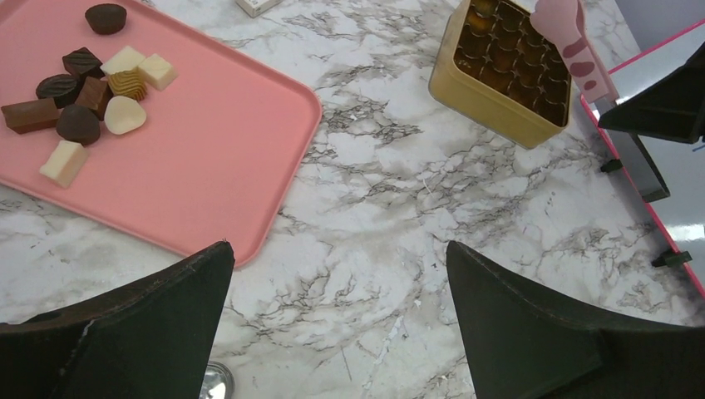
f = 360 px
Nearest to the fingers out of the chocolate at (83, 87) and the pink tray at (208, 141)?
The pink tray
